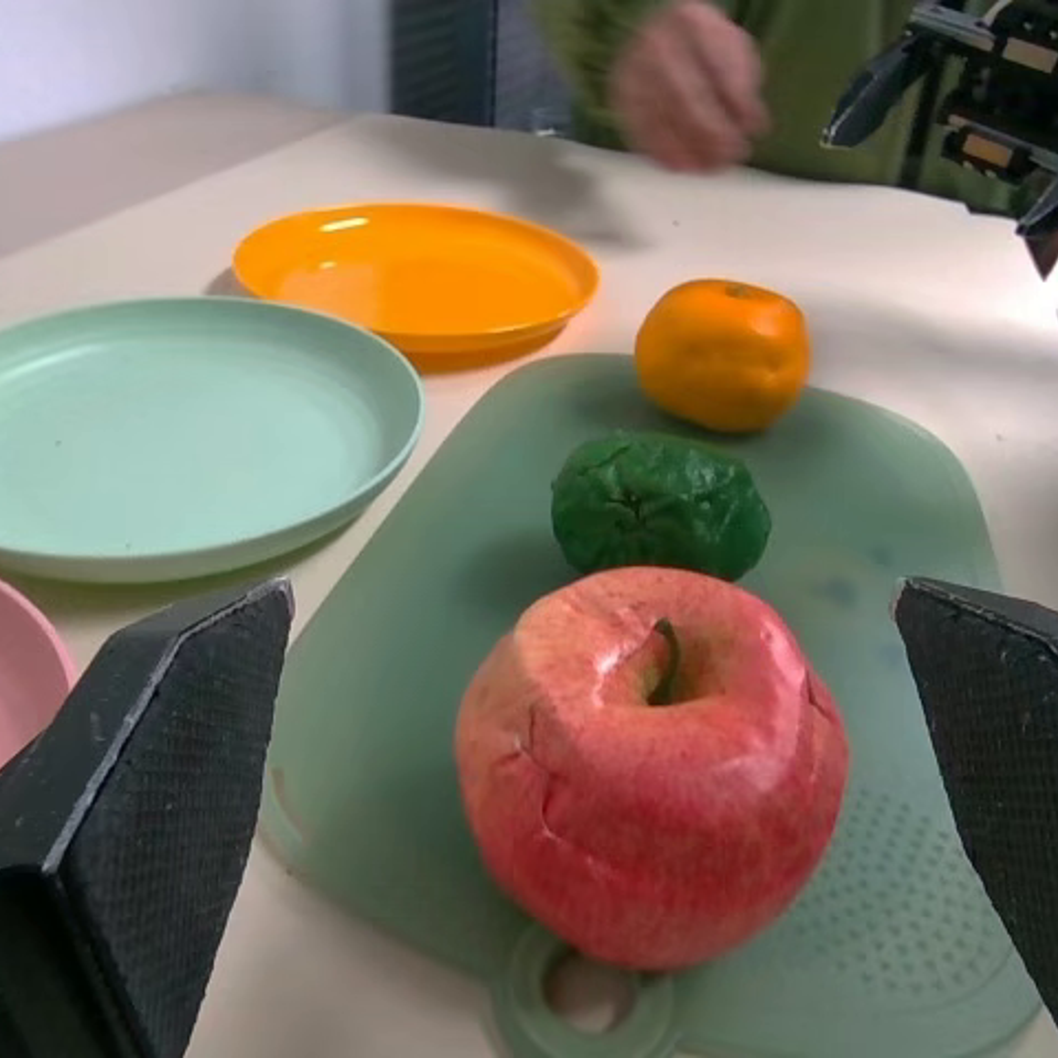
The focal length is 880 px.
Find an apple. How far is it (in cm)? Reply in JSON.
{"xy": [651, 761], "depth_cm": 15.0}
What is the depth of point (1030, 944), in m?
0.076
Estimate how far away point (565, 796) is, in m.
0.152
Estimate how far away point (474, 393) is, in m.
0.393
